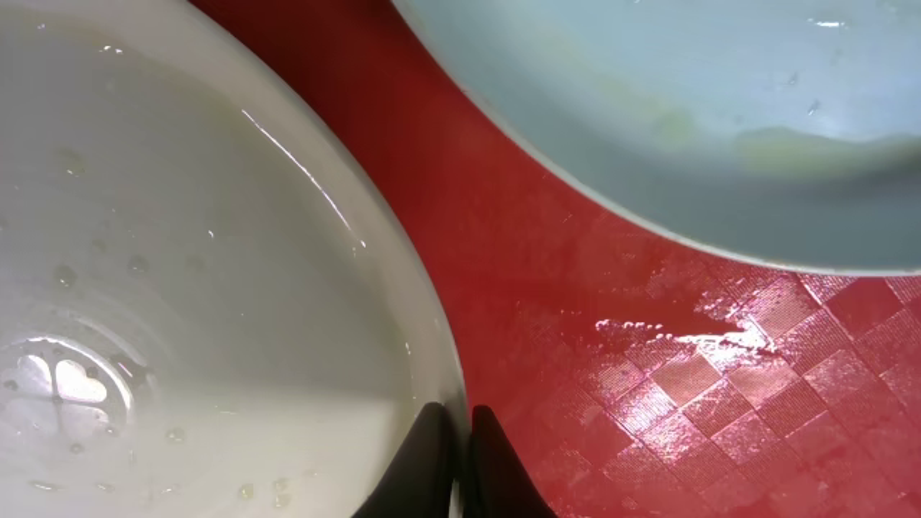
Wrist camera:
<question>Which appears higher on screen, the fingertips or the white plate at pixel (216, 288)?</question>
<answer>In the frame, the white plate at pixel (216, 288) appears higher than the fingertips.</answer>
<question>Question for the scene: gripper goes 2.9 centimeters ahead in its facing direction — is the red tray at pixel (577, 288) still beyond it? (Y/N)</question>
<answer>N</answer>
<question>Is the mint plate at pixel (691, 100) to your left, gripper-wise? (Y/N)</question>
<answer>N</answer>
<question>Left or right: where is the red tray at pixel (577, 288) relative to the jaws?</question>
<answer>That's right.</answer>
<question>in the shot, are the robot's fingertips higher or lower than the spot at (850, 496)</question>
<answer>The robot's fingertips are higher in the shot.</answer>
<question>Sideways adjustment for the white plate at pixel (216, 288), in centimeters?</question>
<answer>About 5 centimeters to the left, I think.</answer>
